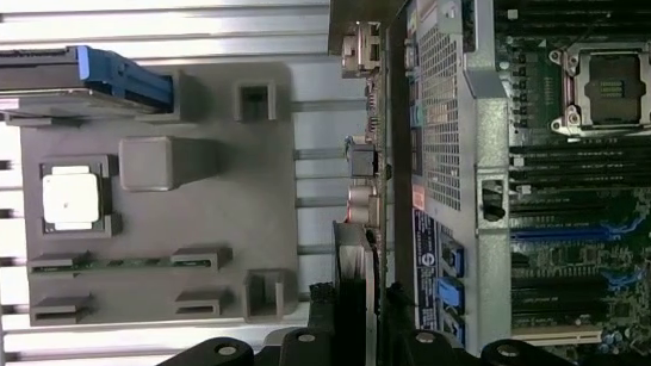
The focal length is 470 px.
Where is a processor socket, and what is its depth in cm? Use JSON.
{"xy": [612, 80], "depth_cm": 37.7}
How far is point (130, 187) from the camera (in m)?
0.244
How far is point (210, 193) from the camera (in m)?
0.387
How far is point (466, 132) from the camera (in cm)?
23.8
